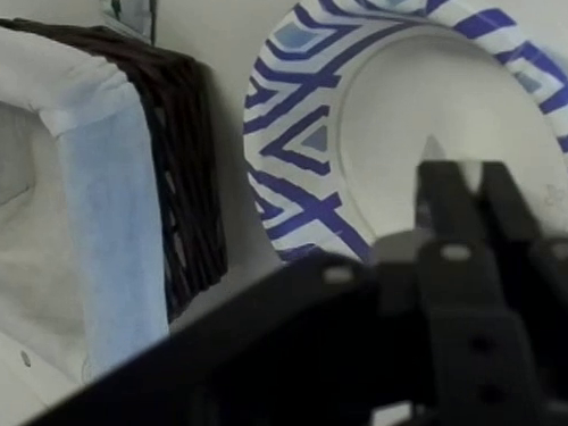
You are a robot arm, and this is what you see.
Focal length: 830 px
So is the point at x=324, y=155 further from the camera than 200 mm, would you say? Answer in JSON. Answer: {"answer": true}
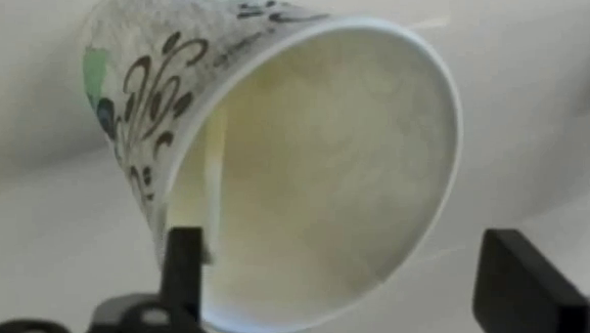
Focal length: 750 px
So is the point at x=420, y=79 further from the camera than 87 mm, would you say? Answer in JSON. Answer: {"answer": true}
